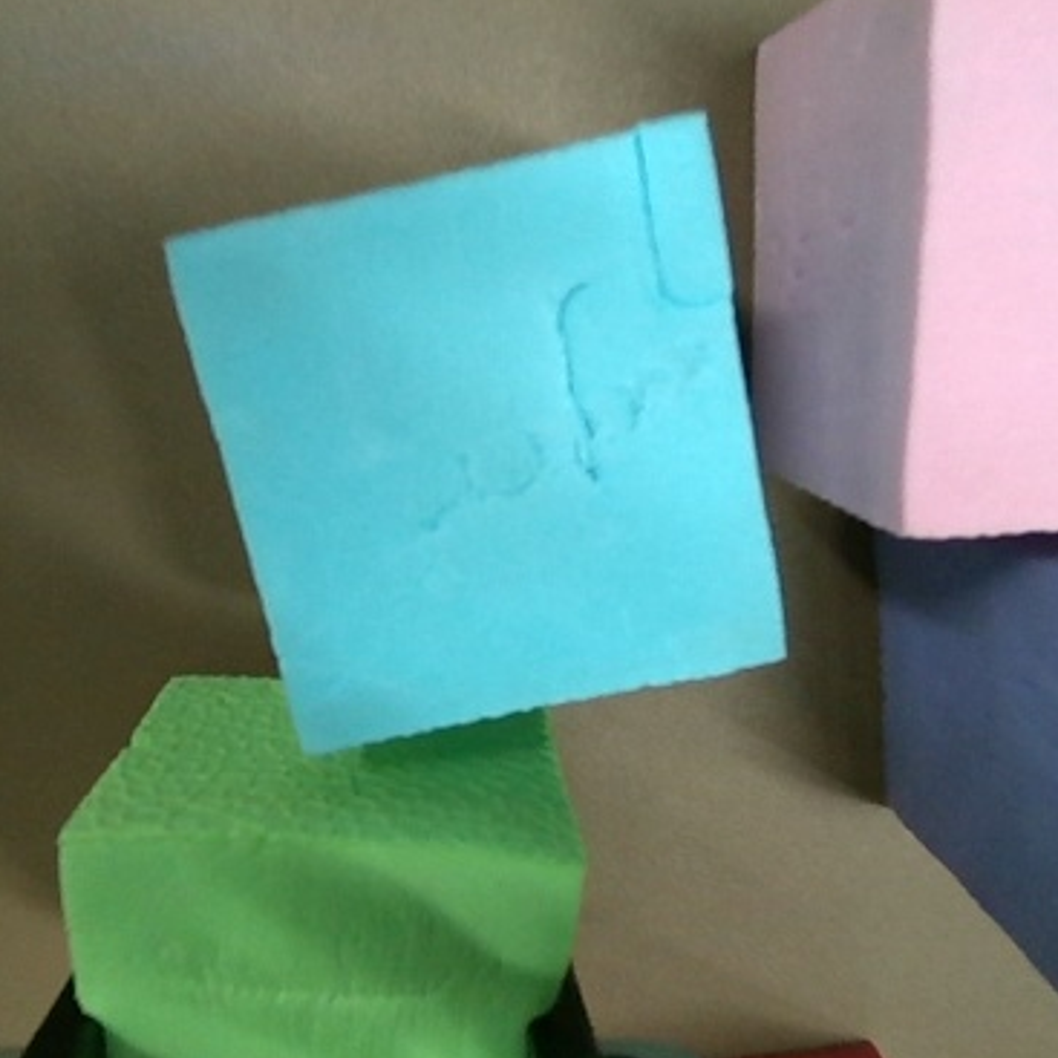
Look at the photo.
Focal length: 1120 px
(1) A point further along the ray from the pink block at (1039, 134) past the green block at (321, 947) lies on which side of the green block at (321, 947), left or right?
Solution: Left.
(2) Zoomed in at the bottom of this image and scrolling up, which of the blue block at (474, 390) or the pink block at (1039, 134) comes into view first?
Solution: The blue block.
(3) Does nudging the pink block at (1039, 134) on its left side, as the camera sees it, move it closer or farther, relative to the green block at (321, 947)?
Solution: Farther.
